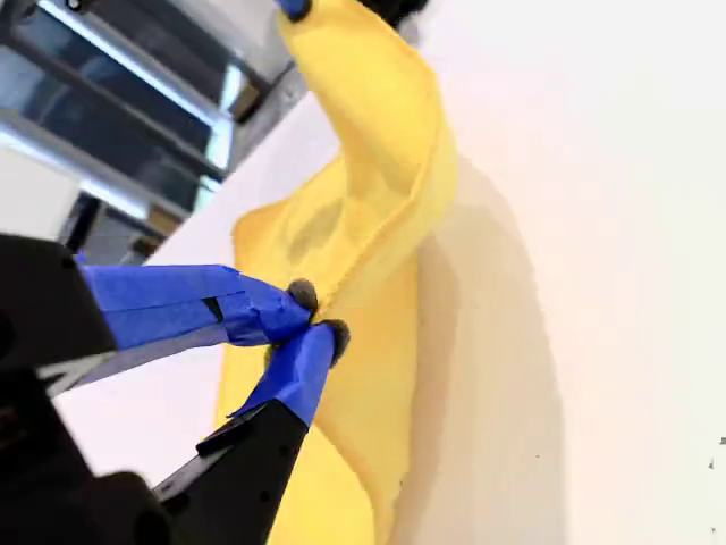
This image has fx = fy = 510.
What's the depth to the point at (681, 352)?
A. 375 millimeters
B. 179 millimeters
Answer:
B.
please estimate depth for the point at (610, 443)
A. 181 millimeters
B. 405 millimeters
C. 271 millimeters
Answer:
A.
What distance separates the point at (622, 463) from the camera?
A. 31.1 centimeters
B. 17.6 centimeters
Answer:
B.
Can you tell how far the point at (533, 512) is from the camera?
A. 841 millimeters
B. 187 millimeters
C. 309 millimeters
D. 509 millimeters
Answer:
B.
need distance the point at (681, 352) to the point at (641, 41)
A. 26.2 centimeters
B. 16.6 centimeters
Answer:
B.
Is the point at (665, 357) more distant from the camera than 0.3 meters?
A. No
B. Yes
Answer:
A.
